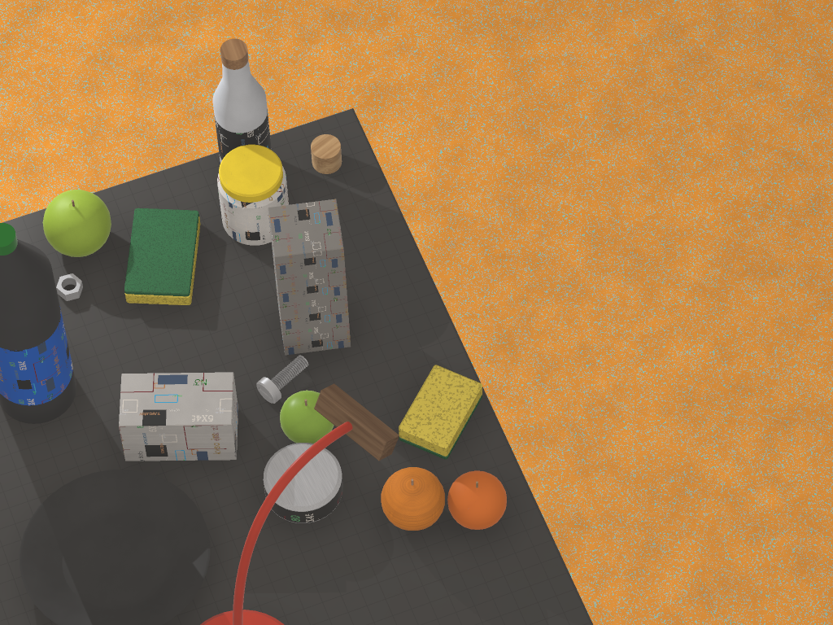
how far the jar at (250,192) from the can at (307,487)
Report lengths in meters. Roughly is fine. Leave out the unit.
0.4

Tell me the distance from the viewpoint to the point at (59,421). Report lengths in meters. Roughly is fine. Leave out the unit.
3.6

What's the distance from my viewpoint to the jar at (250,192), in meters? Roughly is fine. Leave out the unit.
3.7

